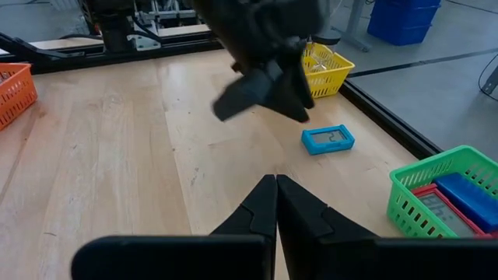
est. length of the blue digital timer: 67 millimetres
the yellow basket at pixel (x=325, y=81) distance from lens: 413 millimetres
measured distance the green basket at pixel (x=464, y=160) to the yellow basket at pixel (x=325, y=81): 214 millimetres
